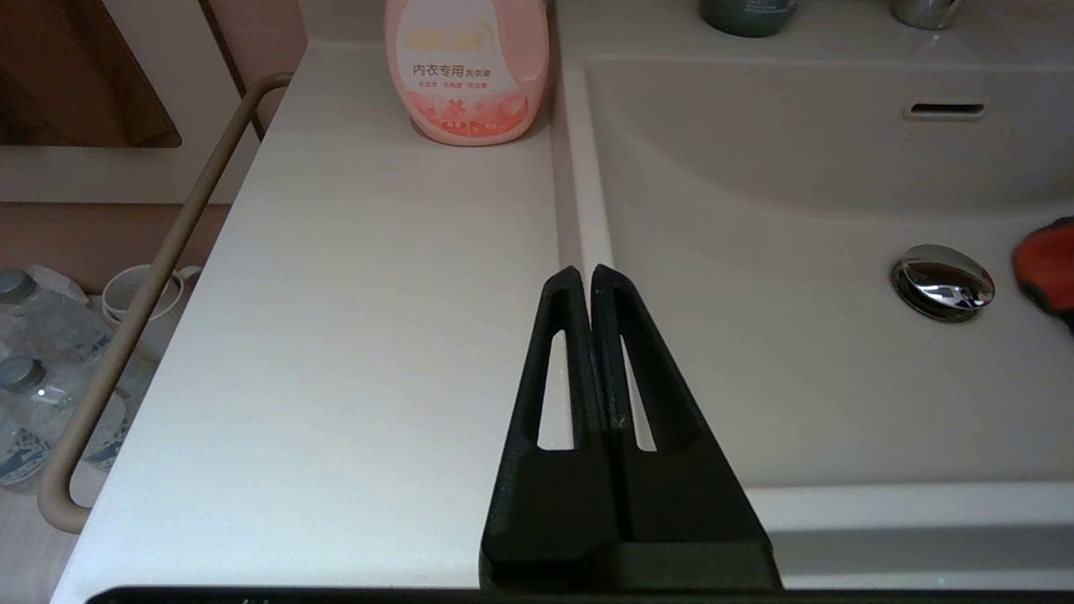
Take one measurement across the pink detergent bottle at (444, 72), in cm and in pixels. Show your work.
Physical size ~ 11.5 cm
Opposite edges: (390, 72), (546, 72)
Apparent size = 546 - 390 = 156 px
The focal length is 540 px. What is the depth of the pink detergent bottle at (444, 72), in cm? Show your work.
Distance = focal length * physical size / apparent size = 540 * 11.5 / 156 = 39.8 cm
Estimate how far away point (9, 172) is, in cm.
63.3
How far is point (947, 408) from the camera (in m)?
0.36
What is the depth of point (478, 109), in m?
0.42
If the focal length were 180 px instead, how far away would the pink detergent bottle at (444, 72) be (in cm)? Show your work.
Distance = focal length * physical size / apparent size = 180 * 11.5 / 156 = 13.3 cm
